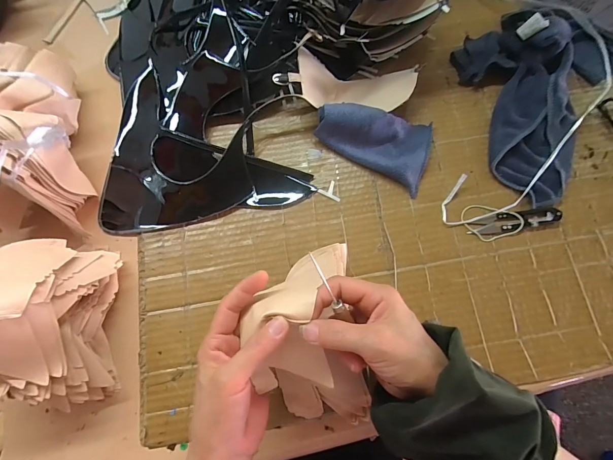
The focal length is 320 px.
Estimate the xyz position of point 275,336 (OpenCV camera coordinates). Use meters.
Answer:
(-0.023, 0.081, 0.245)

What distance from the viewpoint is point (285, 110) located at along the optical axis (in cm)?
42.9

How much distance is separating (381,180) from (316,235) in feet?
0.349

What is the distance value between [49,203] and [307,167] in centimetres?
28.9

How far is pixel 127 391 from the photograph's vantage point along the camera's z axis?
0.341 meters

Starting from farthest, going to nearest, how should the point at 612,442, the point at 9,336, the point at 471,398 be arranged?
1. the point at 612,442
2. the point at 9,336
3. the point at 471,398

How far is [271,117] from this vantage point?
0.429m

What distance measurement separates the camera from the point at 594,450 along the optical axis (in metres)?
1.054

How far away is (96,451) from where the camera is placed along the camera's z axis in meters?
0.328

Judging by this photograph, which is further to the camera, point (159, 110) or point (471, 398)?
point (159, 110)

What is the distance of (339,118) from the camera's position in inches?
14.95

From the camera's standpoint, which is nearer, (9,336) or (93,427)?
(9,336)

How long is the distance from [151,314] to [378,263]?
0.263 meters

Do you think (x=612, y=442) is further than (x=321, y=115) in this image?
Yes

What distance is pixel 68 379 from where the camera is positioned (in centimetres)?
29.8

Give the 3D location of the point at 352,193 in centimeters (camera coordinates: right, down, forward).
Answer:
(5.6, -4.5, 39.5)

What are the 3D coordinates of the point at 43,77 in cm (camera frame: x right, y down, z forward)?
(-31.4, -18.1, 38.7)

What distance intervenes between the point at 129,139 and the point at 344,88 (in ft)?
0.928

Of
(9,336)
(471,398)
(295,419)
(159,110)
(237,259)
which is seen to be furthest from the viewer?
(159,110)

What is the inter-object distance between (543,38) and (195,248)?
0.482 meters

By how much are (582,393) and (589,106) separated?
1.090m

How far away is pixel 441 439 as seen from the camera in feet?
0.751

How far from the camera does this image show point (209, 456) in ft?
0.733
